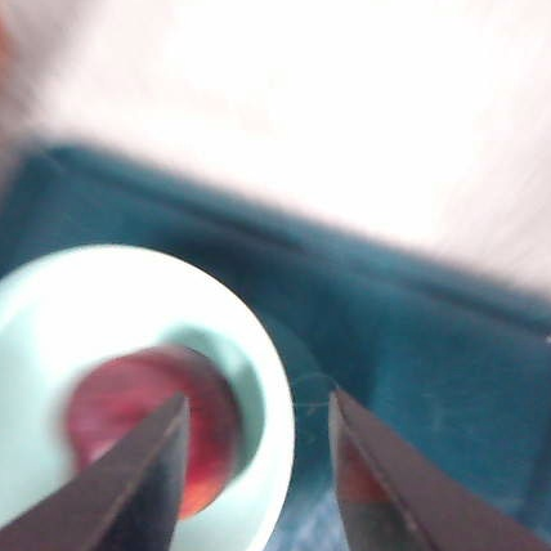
How far does the bowl located at (x=1, y=415) sit from the gripper fingertips?
[A] 5.4 inches
[B] 1.9 inches
[C] 3.8 inches
[D] 2.7 inches
A
Is the closest approach of the TCP's axis to the plum located at (x=125, y=393) within 0.9 inches?
[A] Yes
[B] No
B
Along the approach direction, how far must the gripper still advance to reach the plum located at (x=125, y=393)?
[A] 0.6 inches
[B] 4.4 inches
[C] 1.2 inches
[D] 2.3 inches
D
